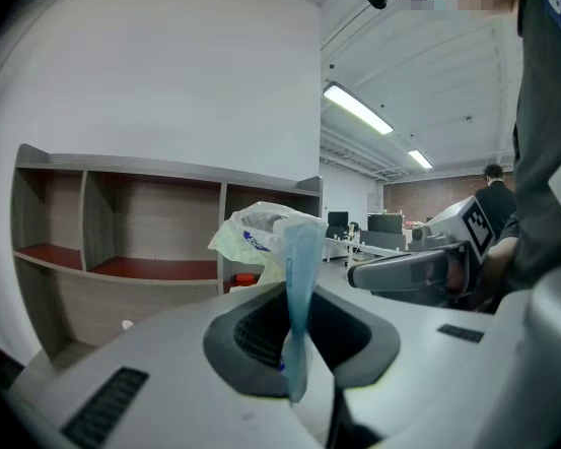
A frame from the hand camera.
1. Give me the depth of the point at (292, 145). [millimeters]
509 mm
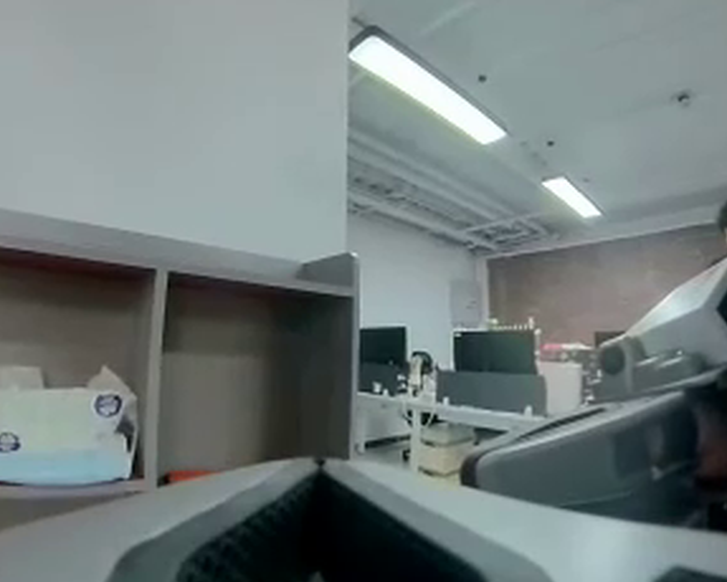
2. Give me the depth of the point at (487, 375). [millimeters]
2664 mm
